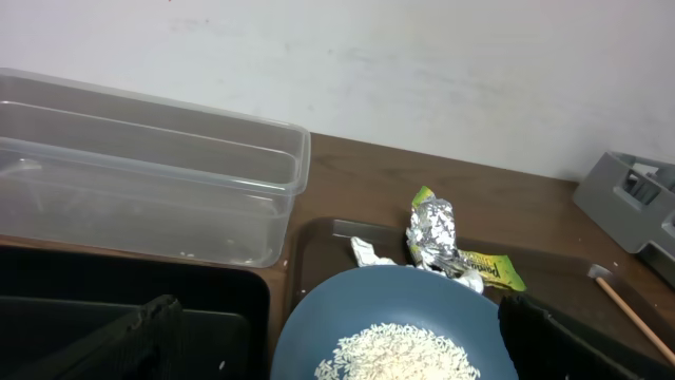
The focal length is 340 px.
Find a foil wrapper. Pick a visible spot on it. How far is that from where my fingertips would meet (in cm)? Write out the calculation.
Where the fingertips would meet: pixel (337, 312), depth ≈ 9.5 cm
Foil wrapper: pixel (432, 232), depth ≈ 36.4 cm
Ahead = object depth − fingertip depth = 36.4 − 9.5 = 26.9 cm
Right of the fingertips ≈ 9.9 cm
Down from the fingertips ≈ 1.1 cm
Total distance = √(ahead² + right² + down²) = √(26.9² + 9.9² + 1.1²) = 28.7 cm
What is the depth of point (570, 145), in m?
0.66
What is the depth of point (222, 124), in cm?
36.1
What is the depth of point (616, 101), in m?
0.62
